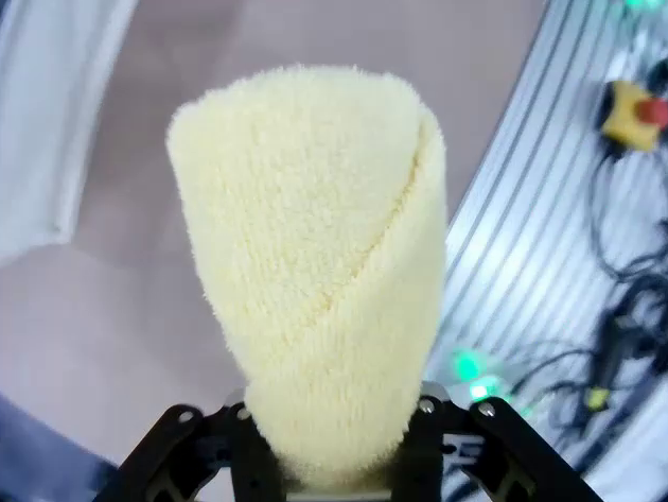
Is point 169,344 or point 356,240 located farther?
point 169,344

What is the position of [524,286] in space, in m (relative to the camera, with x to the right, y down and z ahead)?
(0.260, 0.047, 0.478)

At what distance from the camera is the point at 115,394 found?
14.65 inches

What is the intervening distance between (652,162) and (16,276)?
864 mm

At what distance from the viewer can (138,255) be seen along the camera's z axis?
1.060ft

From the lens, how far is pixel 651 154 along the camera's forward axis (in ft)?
1.368

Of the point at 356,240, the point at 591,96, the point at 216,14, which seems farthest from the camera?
the point at 591,96

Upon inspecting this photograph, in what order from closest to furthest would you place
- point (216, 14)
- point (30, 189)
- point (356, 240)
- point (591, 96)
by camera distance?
point (356, 240) → point (216, 14) → point (30, 189) → point (591, 96)

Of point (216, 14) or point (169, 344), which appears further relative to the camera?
point (169, 344)

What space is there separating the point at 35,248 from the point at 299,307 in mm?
395

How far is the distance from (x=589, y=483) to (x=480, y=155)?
716 mm

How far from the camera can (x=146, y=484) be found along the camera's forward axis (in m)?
0.075

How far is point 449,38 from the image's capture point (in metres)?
0.270

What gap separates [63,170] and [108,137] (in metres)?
0.054

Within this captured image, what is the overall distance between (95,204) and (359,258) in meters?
0.325

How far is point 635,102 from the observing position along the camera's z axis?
352 mm

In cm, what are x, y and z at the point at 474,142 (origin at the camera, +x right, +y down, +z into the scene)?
(11.5, -8.9, 29.3)

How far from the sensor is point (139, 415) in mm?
379

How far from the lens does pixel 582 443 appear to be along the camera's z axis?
541 mm

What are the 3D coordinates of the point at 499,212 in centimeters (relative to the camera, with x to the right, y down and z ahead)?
(21.1, -4.9, 45.6)

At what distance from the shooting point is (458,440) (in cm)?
10.1

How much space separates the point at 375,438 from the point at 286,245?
0.059m

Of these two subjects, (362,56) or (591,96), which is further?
(591,96)
